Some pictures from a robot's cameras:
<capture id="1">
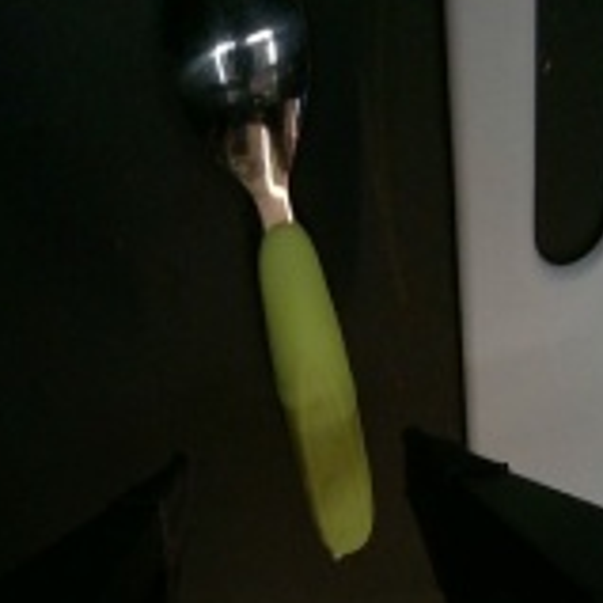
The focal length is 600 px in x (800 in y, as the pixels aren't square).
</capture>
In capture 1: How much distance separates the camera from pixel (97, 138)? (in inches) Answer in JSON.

{"estimate_in": 5.9}

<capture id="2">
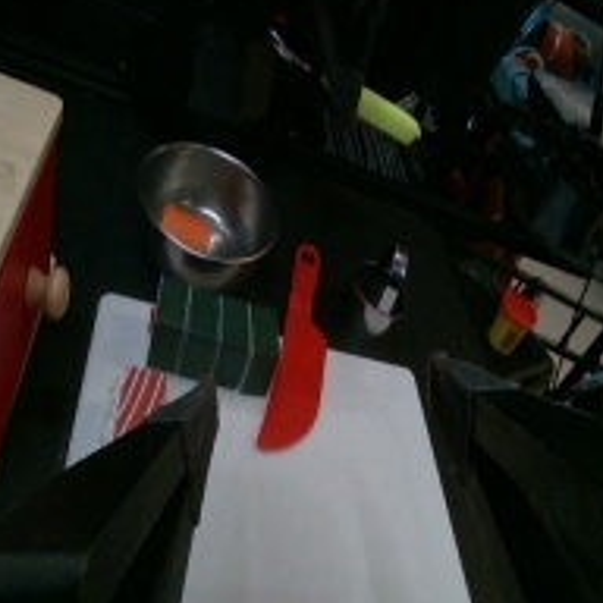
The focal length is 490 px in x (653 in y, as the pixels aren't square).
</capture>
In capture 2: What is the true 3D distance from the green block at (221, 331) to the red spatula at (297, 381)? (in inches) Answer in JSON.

{"estimate_in": 2.9}

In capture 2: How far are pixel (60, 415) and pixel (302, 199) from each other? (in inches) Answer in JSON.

{"estimate_in": 12.1}

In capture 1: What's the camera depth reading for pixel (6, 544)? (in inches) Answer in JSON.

{"estimate_in": 7.8}

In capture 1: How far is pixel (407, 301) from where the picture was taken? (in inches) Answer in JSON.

{"estimate_in": 6.8}

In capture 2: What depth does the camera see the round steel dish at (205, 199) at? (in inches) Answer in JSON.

{"estimate_in": 17.6}

